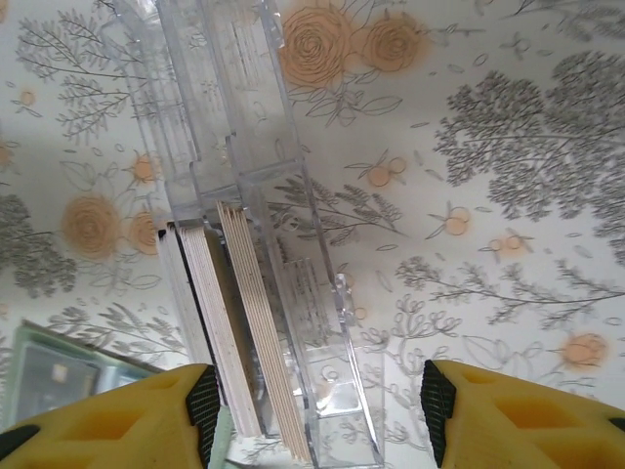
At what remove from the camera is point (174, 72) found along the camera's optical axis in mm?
217

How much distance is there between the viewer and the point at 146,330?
239 millimetres

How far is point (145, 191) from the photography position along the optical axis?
0.228 meters

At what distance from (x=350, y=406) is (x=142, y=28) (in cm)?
25.0

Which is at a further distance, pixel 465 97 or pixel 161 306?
pixel 161 306

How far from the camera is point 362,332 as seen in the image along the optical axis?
0.707 ft

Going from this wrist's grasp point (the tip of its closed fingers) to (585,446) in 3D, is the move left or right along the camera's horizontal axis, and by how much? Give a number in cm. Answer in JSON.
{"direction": "right", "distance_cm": 4.1}

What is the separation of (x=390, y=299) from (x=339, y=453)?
100mm

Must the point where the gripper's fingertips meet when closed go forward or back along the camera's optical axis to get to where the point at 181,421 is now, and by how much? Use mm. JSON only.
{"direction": "back", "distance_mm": 20}

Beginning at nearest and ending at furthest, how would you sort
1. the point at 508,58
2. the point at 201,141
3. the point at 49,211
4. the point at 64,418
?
the point at 64,418, the point at 508,58, the point at 201,141, the point at 49,211

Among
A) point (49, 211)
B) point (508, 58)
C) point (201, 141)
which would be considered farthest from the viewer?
point (49, 211)

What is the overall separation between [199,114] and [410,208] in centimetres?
13.0

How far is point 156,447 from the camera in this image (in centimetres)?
6.3

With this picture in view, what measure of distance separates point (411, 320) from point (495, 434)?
153 mm

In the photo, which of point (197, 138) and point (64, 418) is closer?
point (64, 418)

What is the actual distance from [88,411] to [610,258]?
0.226 metres

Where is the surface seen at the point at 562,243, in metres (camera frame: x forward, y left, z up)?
(0.192, -0.126, -0.005)

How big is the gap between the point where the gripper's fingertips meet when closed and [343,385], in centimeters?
13.9

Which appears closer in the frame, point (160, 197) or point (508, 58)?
point (508, 58)

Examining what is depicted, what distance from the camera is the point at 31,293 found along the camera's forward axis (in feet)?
0.823

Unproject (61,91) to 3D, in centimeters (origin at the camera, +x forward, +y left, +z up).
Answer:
(23.0, 15.5, 8.7)

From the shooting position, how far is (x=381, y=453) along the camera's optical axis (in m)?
0.222

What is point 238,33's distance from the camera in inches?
8.18

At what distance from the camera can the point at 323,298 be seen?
0.217m

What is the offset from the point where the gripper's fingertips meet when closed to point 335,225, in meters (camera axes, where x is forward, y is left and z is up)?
(0.118, -0.010, 0.041)

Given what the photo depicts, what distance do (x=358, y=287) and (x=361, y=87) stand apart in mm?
108

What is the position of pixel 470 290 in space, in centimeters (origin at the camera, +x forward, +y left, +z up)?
(20.3, -8.3, -3.0)
